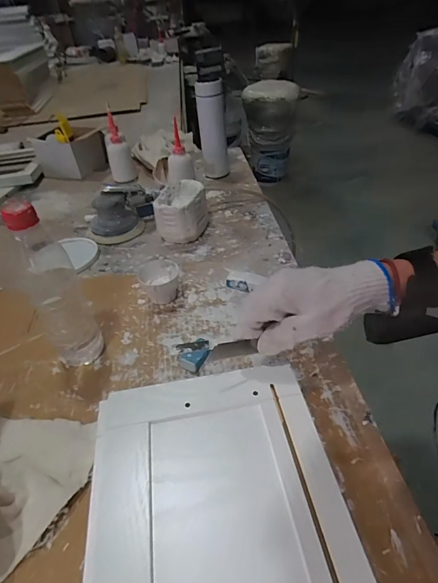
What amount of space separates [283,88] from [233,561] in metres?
2.713

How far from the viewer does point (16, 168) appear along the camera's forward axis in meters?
1.125

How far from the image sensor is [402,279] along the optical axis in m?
0.325

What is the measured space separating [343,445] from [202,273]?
0.350 metres

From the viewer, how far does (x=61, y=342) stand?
1.495 feet

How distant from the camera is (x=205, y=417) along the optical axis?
0.331 meters

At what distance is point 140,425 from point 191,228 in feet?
1.455

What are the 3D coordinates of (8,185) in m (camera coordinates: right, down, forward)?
(-0.553, -0.279, 0.975)

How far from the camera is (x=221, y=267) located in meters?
0.645

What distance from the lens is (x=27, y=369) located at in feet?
1.640

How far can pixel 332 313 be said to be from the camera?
12.57 inches

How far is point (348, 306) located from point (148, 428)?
0.204 m

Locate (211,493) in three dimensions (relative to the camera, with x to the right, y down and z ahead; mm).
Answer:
(-6, 157, 287)

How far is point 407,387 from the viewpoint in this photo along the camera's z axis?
1.381 meters

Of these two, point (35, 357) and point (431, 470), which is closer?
point (35, 357)

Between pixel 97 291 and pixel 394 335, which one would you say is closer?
pixel 394 335

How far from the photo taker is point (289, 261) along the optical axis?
0.651 m

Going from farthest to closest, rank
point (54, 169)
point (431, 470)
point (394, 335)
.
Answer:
point (431, 470), point (54, 169), point (394, 335)

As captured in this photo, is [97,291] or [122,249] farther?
[122,249]

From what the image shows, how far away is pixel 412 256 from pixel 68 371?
42.8cm

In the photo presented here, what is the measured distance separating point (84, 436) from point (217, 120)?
77.4 cm

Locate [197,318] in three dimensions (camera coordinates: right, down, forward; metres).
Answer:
(-0.032, 0.040, 0.551)

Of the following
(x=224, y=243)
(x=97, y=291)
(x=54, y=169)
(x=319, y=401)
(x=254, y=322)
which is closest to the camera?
(x=254, y=322)
